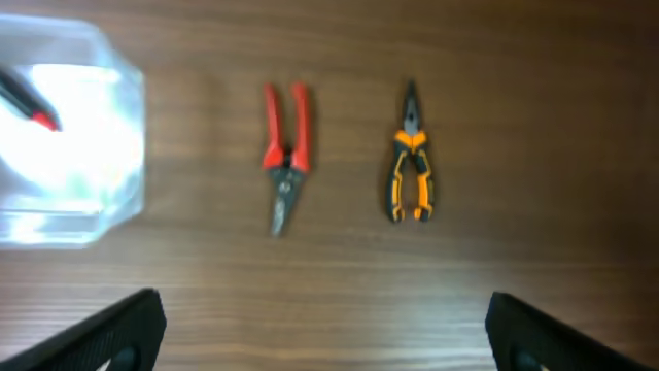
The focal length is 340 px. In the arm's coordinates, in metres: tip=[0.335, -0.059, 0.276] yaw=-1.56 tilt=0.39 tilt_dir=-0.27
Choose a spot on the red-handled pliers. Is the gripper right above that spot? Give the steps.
Red-handled pliers: at (284, 163)
Going straight down, the gripper lands at: (298, 200)
Offset right in the picture ≈ -0.017 m
Offset up in the picture ≈ 0.042 m
Picture right, in the arm's axes = (cos(yaw), sin(yaw)) = (cos(-1.56), sin(-1.56)) = (0.011, -1.000)
Picture up, in the arm's axes = (-sin(yaw), cos(yaw)) = (1.000, 0.011)
Move = offset right × picture right + offset up × picture up = -0.017 × (0.011, -1.000) + 0.042 × (1.000, 0.011) = (0.042, 0.017) m
New position = tip + move = (0.335, -0.059) + (0.042, 0.017) = (0.377, -0.042) m
Length of the move = √(0.042² + 0.017²) = 0.045 m
Lined up (within 0.02 m)? 0.045 ≥ 0.02, so no
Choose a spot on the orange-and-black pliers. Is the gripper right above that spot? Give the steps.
Orange-and-black pliers: at (410, 139)
Going straight down, the gripper lands at: (298, 200)
Offset right in the picture ≈ 0.125 m
Offset up in the picture ≈ 0.070 m
Picture right, in the arm's axes = (cos(yaw), sin(yaw)) = (cos(-1.56), sin(-1.56)) = (0.011, -1.000)
Picture up, in the arm's axes = (-sin(yaw), cos(yaw)) = (1.000, 0.011)
Move = offset right × picture right + offset up × picture up = 0.125 × (0.011, -1.000) + 0.070 × (1.000, 0.011) = (0.071, -0.124) m
New position = tip + move = (0.335, -0.059) + (0.071, -0.124) = (0.406, -0.183) m
Length of the move = √(0.071² + (-0.124)²) = 0.143 m
Lined up (within 0.02 m)? 0.143 ≥ 0.02, so no
